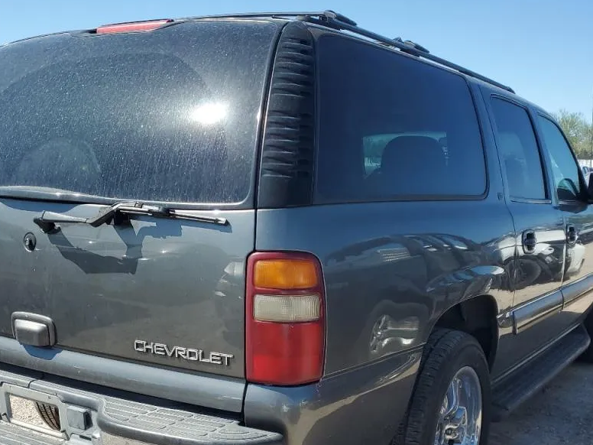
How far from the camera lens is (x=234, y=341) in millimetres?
2137

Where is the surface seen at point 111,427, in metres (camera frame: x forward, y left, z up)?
(2.14, 0.58, -0.64)

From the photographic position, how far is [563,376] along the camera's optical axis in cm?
556

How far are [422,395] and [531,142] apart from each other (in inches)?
87.8

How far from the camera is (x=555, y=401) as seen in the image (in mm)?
4920

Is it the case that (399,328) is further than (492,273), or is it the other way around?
(492,273)

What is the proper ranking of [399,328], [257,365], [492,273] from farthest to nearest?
[492,273] > [399,328] > [257,365]

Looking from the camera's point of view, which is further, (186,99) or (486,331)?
(486,331)

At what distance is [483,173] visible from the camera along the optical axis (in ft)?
11.4

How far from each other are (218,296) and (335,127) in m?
0.72

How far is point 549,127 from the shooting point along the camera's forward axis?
4916 mm

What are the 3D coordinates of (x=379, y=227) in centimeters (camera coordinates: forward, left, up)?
(248, -29, -2)

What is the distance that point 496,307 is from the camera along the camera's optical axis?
133 inches

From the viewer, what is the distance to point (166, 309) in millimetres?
2225

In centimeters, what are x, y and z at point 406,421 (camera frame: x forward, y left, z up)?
(270, -44, -79)

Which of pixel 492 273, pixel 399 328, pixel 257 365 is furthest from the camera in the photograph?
pixel 492 273

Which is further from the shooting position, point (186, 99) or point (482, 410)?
point (482, 410)

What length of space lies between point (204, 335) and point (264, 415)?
12.3 inches

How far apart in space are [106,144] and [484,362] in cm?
196

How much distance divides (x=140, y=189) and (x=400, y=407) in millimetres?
1248

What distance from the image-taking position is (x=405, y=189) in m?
2.79

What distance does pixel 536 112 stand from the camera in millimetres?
4673

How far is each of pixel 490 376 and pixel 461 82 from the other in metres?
1.49
